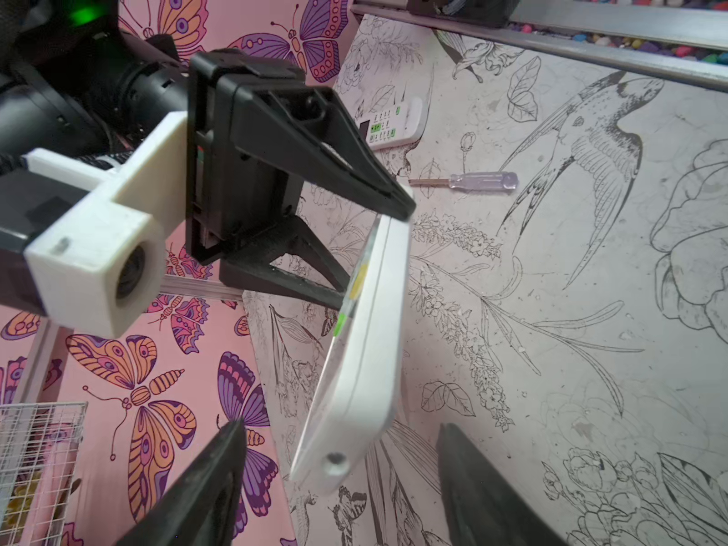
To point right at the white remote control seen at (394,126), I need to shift eighty-six millimetres right and fifty-nine millimetres up.
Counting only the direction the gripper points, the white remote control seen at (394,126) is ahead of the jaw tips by four hundred twenty-two millimetres.
